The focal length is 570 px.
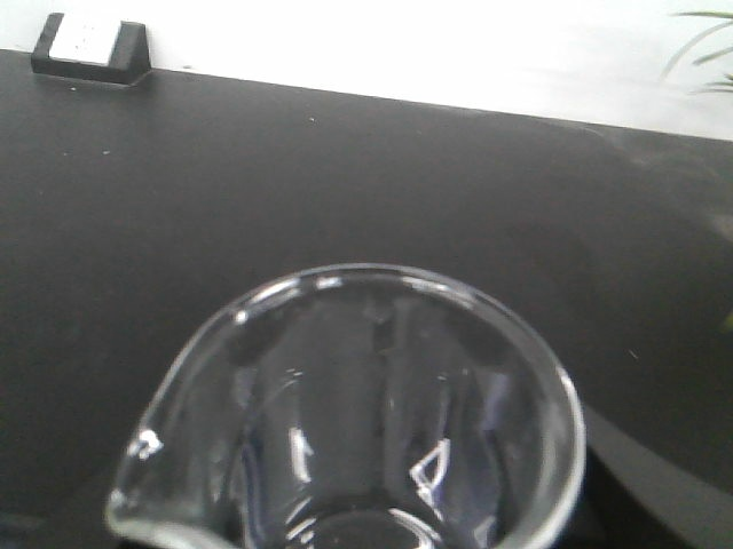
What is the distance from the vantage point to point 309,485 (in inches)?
4.63

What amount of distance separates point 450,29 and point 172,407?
0.823 metres

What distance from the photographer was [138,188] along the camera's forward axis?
1.929 ft

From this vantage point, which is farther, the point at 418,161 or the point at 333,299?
the point at 418,161

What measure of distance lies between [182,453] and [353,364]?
39 mm

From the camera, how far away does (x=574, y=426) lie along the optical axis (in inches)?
3.58

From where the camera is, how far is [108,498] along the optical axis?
0.080 meters

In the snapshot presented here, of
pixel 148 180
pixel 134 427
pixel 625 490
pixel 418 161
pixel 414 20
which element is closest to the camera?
pixel 625 490

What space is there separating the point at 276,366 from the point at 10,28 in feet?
3.339

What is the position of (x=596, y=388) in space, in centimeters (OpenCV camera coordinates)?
(16.7, 9.8, 41.8)

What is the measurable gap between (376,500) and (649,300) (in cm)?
46.9

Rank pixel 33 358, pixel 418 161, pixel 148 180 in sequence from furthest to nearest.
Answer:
1. pixel 418 161
2. pixel 148 180
3. pixel 33 358

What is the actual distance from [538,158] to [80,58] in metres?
0.655

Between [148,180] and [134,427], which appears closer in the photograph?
[134,427]

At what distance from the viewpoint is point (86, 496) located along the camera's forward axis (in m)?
0.080

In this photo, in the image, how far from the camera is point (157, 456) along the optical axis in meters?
0.091

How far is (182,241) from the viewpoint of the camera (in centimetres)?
51.6

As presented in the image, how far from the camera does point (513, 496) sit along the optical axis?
0.096m

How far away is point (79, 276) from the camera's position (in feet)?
1.521

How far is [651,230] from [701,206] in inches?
4.30

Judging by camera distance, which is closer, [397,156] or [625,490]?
[625,490]

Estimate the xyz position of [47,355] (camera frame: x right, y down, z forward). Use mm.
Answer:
(-221, 69, 392)

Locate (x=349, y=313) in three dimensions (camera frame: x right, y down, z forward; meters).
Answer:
(-0.004, 0.012, 0.120)
